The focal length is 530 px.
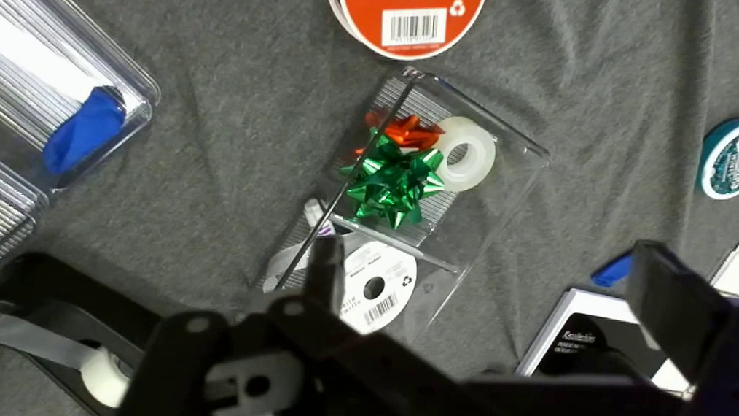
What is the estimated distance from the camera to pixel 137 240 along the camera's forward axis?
1.220 feet

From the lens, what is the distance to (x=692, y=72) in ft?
1.375

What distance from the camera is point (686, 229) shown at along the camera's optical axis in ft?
1.686

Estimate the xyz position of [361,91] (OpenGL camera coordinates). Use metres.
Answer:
(-0.005, 0.078, -0.359)

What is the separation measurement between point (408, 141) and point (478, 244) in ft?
0.432

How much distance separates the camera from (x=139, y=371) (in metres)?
0.096

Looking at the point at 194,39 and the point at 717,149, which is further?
the point at 717,149

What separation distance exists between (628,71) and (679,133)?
0.087m

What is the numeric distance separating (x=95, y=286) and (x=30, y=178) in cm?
9.0

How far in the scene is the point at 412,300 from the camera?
450 mm

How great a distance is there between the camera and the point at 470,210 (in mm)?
428

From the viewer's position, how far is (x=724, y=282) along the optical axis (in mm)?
576

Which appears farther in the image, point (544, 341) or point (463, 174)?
point (544, 341)

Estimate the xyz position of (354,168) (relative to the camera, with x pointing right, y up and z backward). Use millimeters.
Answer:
(-10, 26, -348)

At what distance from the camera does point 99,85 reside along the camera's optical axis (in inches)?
12.45

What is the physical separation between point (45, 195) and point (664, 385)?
67.9 cm

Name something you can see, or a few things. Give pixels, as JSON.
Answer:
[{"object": "clear sectioned tray", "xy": [446, 209]}]
